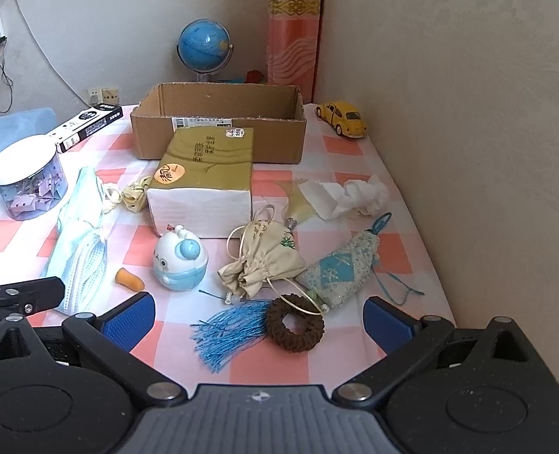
Estimate depth: the surface at (x=15, y=88). (Unit: mm) A rough figure will do. Answer: 1137 millimeters.
How far away from the viewer does the surface at (x=349, y=267) sit? (Unit: mm) A rough figure will do. Answer: 263 millimeters.
Does the surface at (x=272, y=223) lie farther from the camera than the surface at (x=134, y=57)? Answer: No.
Distance of the surface at (x=18, y=146) from the lens? (Unit: mm) A rough figure will do. Answer: 314 millimeters.
I want to know how far the surface at (x=289, y=152) is from the camera. (Unit: mm) A rough figure will do. Answer: 410 millimeters.
Give the 3D distance separating the surface at (x=15, y=88) and the surface at (x=18, y=146). (Unit: mm) A rough figure will do. Answer: 1434 millimeters.
Estimate the distance between the camera and the surface at (x=400, y=157). (Unit: mm) A rough figure will do. Answer: 404 millimeters.
